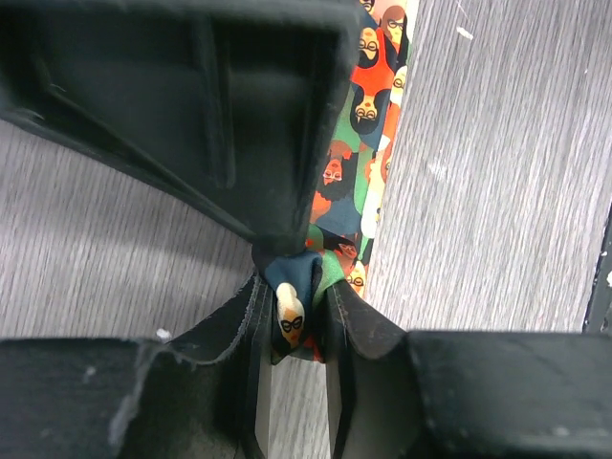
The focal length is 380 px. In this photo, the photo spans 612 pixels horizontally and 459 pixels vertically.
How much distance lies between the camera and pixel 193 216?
0.497ft

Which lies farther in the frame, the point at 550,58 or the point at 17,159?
the point at 550,58

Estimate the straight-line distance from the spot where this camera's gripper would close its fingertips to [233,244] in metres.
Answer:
0.030

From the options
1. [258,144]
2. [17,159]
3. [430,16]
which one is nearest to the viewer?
[258,144]

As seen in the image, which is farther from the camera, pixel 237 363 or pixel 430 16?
pixel 430 16

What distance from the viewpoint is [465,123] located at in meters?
0.170

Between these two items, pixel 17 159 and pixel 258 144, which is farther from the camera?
pixel 17 159

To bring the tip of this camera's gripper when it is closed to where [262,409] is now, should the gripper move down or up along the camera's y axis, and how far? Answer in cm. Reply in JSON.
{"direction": "down", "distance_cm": 3.7}

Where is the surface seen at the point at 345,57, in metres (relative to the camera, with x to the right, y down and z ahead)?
(0.006, -0.029, 0.063)

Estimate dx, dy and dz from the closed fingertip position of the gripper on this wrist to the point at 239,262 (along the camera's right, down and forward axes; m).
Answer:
(-0.024, -0.006, 0.005)

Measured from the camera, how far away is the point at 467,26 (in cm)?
17.0

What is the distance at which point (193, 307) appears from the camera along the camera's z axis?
0.497 ft

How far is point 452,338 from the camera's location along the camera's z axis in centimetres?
3.5

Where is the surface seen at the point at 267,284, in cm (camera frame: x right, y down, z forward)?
(-1.3, 1.7, 12.4)

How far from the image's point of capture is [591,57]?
18.0cm

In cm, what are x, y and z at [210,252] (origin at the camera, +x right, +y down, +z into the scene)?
(-3.9, 0.9, 15.3)

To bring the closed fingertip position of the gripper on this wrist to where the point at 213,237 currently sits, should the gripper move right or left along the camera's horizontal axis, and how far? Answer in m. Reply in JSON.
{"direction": "left", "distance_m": 0.035}

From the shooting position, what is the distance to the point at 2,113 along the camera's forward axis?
6.7cm

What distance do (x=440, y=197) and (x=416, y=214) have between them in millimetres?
14

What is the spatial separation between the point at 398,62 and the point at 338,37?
0.317 feet

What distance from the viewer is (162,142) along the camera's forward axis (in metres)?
0.084

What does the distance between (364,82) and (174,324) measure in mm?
121

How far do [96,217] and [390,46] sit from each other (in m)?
0.132

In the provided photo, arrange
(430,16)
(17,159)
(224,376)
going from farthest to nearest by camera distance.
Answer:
(430,16) → (17,159) → (224,376)

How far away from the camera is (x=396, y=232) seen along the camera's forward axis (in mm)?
165

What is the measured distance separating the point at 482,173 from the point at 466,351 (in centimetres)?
15.8

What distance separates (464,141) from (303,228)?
0.334 ft
